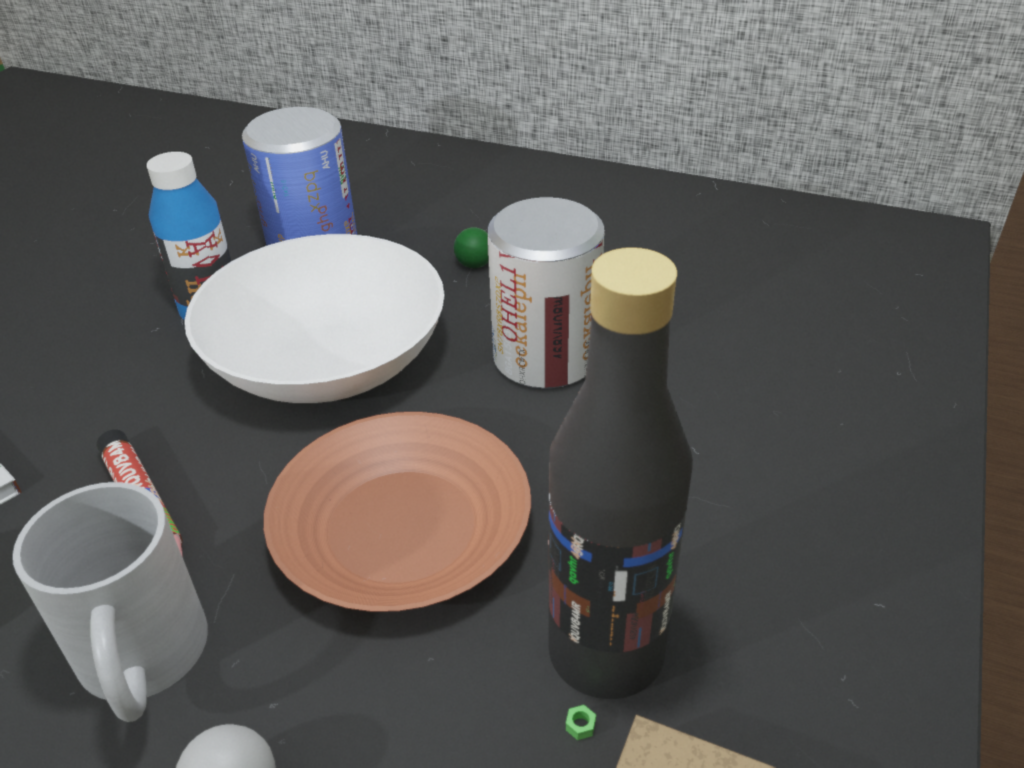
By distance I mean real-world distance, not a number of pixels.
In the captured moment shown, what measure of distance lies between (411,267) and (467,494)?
0.200 meters

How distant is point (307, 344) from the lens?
2.221ft

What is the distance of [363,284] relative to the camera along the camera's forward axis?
70.4 cm

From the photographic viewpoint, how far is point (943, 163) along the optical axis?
2.546ft

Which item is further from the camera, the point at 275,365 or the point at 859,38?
the point at 859,38

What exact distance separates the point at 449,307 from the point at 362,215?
16.4cm

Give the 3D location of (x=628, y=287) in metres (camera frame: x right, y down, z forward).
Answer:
(0.041, -0.034, 0.326)

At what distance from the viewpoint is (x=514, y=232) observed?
586 millimetres

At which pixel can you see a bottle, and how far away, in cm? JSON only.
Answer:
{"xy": [618, 488], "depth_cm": 36.8}

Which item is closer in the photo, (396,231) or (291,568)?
(291,568)

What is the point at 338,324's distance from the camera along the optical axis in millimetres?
694

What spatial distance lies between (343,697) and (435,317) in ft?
0.835

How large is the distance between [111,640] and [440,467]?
22.1 centimetres

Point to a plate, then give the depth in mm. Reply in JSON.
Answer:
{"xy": [397, 511], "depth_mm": 552}

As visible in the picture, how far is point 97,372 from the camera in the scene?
664 millimetres

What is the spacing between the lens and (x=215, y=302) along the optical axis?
2.168ft

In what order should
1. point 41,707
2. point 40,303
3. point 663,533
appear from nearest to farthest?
1. point 663,533
2. point 41,707
3. point 40,303

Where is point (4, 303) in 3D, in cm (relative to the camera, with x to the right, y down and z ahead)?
(-39.7, -6.3, 73.2)

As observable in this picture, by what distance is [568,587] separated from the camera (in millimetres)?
418
